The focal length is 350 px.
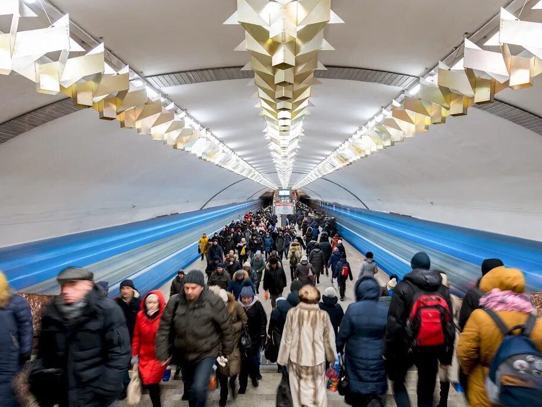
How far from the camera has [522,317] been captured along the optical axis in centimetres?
221

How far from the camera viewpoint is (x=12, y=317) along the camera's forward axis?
225 cm

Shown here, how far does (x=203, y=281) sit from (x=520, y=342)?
2422mm

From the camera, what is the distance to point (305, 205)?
6662 centimetres

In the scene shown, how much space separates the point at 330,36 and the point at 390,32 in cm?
75

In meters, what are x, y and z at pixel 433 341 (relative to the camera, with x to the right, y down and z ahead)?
(1.38, 1.18, 2.97)

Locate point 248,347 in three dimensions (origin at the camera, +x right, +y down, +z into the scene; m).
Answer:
(-0.27, 1.73, 4.23)

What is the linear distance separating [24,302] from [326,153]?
43.1 ft

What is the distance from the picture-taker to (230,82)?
21.4ft

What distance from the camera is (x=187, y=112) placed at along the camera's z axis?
8106 mm

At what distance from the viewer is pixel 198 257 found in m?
18.2

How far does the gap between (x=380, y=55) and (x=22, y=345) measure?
17.7 feet

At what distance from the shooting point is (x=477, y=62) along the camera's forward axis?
3.22 m

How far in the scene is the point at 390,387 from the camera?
4.60m

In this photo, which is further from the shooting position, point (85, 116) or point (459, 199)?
point (459, 199)

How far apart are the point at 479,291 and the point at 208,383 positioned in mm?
2657

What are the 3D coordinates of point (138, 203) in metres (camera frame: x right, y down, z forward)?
(-4.52, 0.00, 12.13)

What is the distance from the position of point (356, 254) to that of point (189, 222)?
29.5 feet

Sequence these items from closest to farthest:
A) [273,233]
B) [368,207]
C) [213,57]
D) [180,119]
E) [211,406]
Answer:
1. [211,406]
2. [213,57]
3. [180,119]
4. [273,233]
5. [368,207]

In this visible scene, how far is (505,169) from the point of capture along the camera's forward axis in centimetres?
675

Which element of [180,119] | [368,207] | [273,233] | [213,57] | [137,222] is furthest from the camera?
[368,207]

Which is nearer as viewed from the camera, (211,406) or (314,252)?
(211,406)

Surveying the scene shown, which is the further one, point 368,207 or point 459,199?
point 368,207
